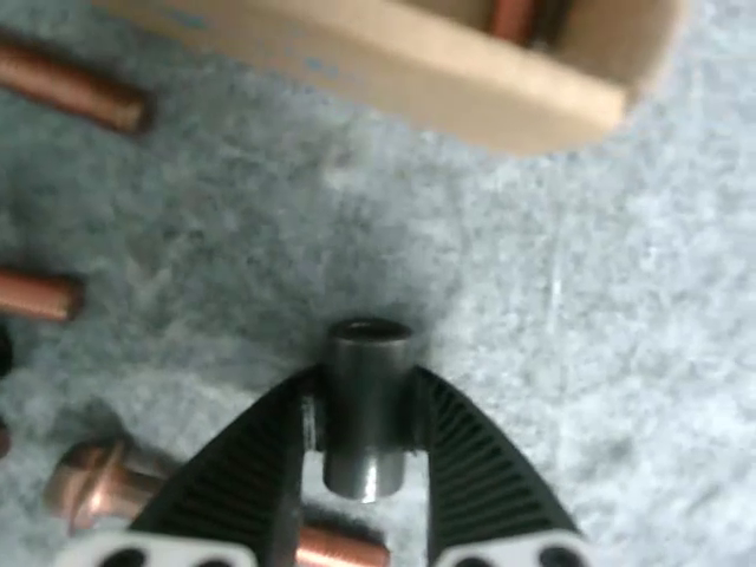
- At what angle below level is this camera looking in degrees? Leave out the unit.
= 76
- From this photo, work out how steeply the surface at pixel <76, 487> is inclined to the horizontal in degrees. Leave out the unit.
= 19
